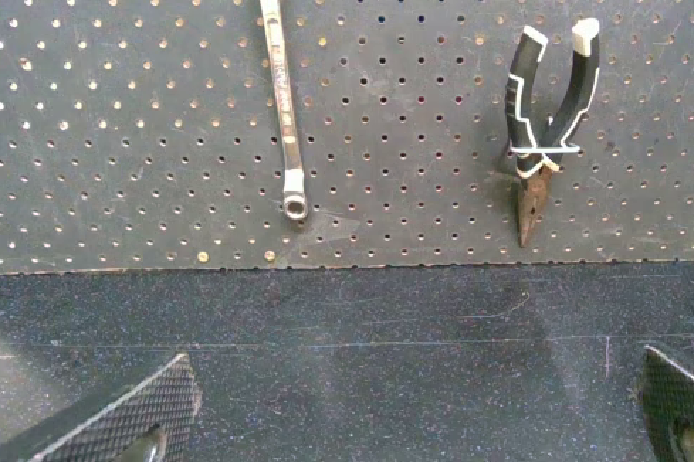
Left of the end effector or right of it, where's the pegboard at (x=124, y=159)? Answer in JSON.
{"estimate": "left"}

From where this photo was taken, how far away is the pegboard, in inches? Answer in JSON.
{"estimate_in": 12.9}

